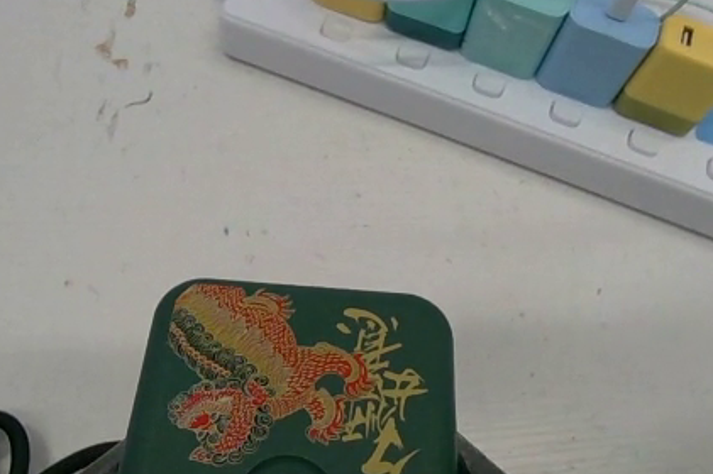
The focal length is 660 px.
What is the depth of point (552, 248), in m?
0.34
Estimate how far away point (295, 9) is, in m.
0.34
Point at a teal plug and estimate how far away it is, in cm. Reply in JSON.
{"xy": [517, 21], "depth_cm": 30.9}
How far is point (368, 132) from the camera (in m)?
0.35
